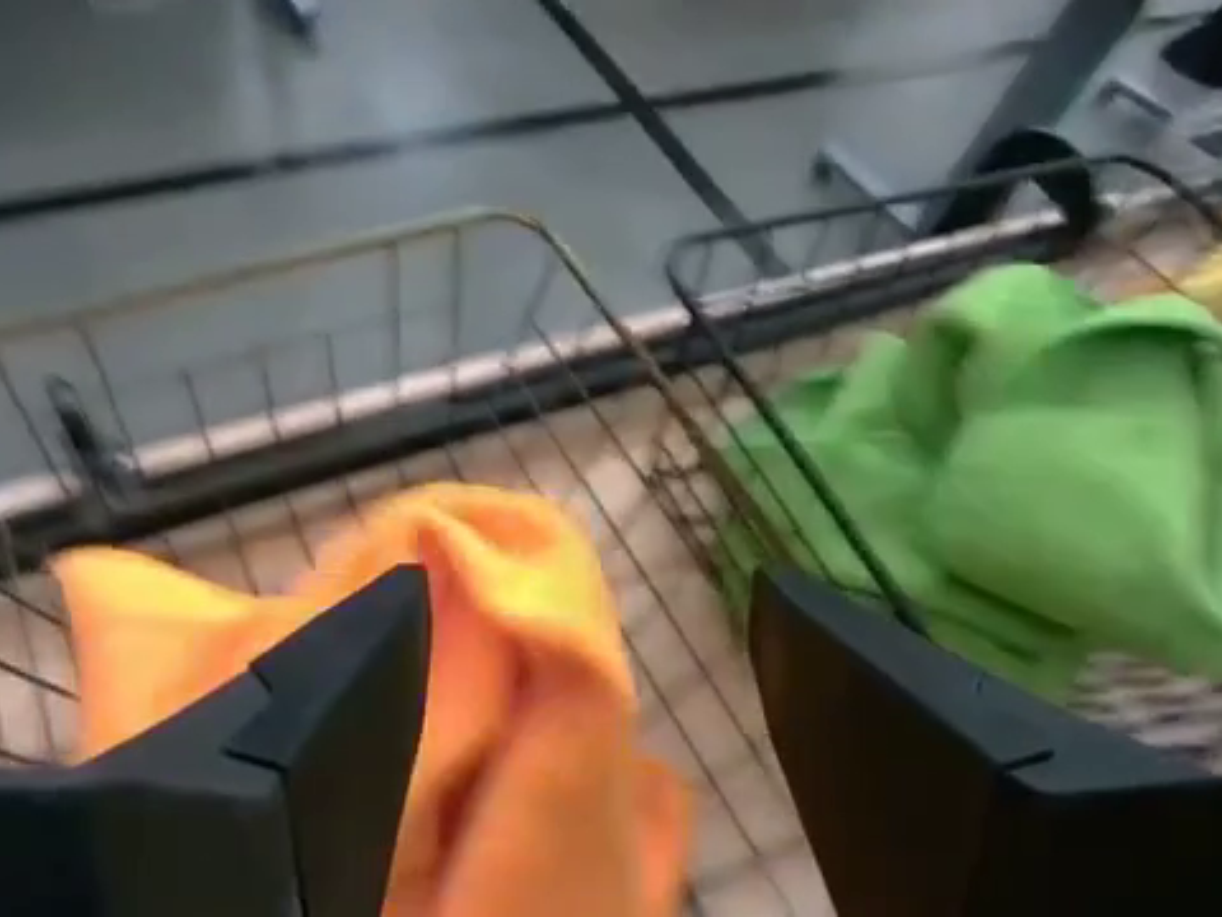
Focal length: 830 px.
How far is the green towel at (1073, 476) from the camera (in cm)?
29.2
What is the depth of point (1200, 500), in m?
0.253
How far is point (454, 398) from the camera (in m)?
0.383
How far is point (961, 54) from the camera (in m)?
2.550
